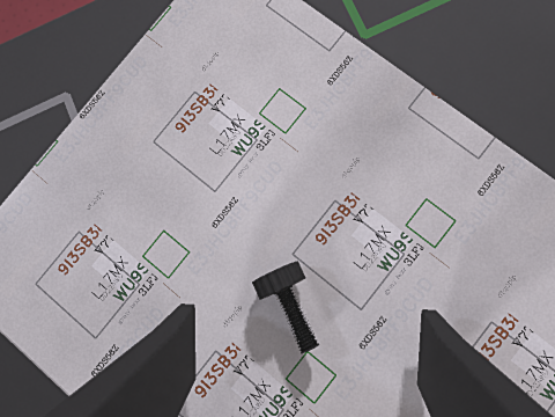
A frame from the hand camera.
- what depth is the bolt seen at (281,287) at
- around 5.3 inches
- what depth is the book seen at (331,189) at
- around 5.9 inches
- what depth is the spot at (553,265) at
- around 5.5 inches
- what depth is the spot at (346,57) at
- around 6.1 inches
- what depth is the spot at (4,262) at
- around 6.4 inches
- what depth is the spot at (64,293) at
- around 6.2 inches
